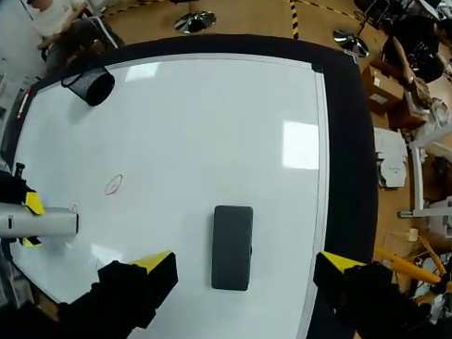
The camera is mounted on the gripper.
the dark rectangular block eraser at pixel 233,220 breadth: 5 centimeters
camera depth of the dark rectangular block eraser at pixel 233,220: 24 centimeters
